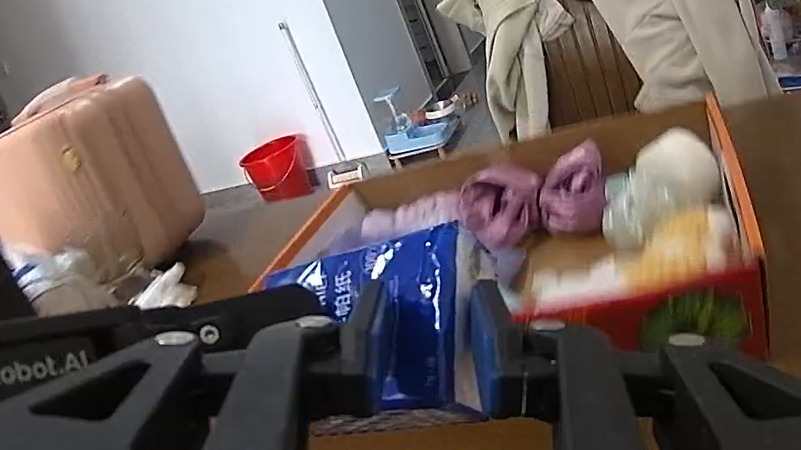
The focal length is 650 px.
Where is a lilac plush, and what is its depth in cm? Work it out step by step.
Position in the image: (572, 193)
Edge pixels: (572, 149), (572, 233)
Apparent size = 233 - 149 = 84 px
Real size ≈ 6.1 cm
Depth = focal length · real size / apparent size = 650 · 6.1 / 84 = 47.2 cm
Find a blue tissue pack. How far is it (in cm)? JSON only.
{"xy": [414, 267], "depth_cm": 14.4}
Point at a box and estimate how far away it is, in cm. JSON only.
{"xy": [726, 302], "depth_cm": 26.5}
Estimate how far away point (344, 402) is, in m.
0.091
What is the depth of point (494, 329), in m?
0.108
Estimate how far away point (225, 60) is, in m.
3.059
